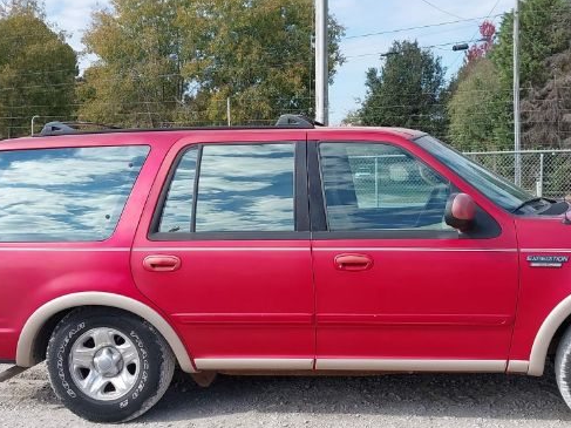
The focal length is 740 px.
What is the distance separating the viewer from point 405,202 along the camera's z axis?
176 inches

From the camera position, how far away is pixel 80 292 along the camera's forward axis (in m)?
4.60

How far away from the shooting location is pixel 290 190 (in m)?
4.55

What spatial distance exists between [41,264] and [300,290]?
5.34 feet

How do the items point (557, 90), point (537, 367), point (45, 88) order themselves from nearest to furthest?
point (537, 367)
point (557, 90)
point (45, 88)

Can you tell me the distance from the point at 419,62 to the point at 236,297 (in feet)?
165

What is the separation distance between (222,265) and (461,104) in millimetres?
42232

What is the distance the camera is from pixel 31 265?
4700mm

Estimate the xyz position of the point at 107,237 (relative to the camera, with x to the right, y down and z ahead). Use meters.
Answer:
(-1.09, 0.15, 4.65)

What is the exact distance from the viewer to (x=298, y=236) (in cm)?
443

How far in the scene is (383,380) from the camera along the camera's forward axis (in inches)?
211

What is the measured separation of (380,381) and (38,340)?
7.75 ft

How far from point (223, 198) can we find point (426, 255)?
51.2 inches

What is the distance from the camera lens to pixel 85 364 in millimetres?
4714

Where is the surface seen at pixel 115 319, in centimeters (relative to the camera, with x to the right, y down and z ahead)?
(-105, 66, 466)

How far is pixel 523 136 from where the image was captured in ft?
134

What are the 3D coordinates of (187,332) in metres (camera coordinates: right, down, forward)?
(-0.60, 0.73, 4.57)

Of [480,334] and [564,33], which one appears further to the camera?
[564,33]

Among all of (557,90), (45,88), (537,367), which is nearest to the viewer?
(537,367)

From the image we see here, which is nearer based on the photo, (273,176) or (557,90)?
(273,176)

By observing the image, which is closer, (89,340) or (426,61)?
(89,340)

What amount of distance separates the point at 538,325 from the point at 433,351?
0.62 meters

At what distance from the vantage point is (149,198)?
4667 millimetres
